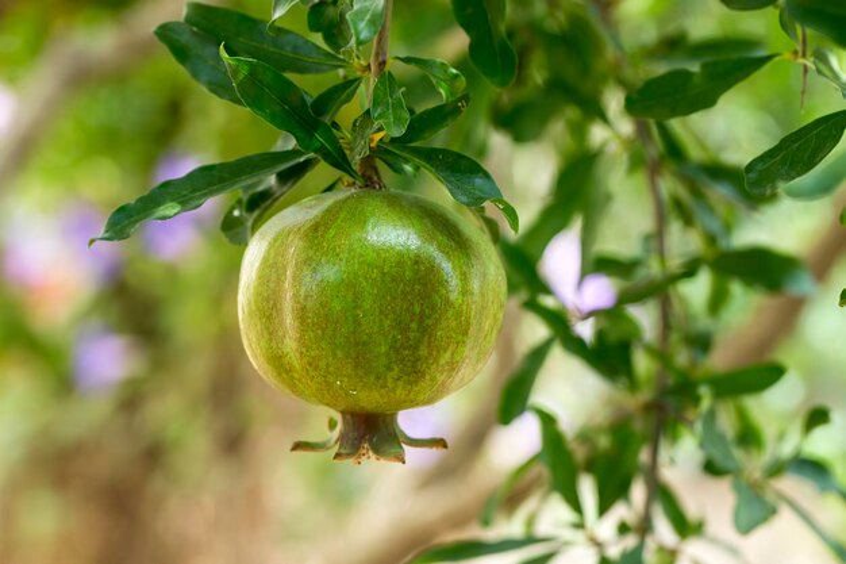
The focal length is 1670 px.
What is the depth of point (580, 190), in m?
0.68
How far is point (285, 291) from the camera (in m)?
0.44
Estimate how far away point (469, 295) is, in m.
0.45
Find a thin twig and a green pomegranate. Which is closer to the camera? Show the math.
Thin twig: pixel (664, 315), depth ≈ 70.0 cm
Green pomegranate: pixel (370, 309), depth ≈ 43.4 cm
Comparison: 43.4 < 70.0
Answer: green pomegranate
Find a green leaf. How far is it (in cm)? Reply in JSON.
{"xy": [196, 191], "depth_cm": 46.3}
